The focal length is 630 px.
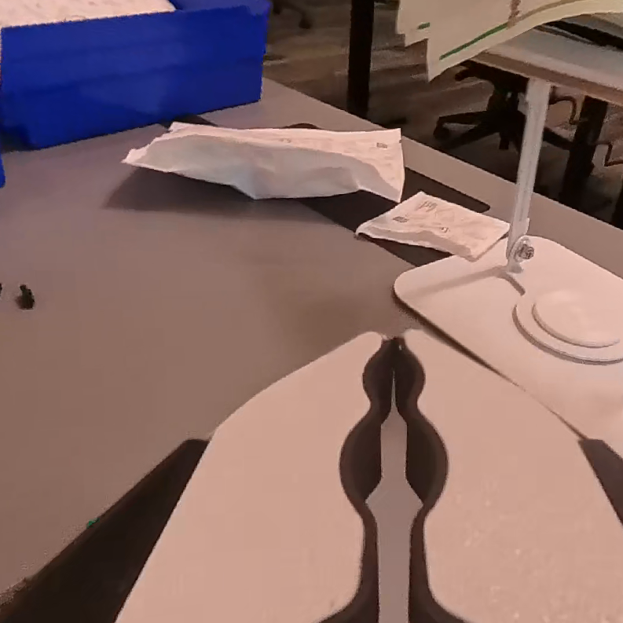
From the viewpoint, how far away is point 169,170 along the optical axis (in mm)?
529

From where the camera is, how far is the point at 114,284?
17.57 inches

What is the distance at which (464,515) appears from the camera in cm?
7.8

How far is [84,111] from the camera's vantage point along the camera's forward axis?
0.64 m
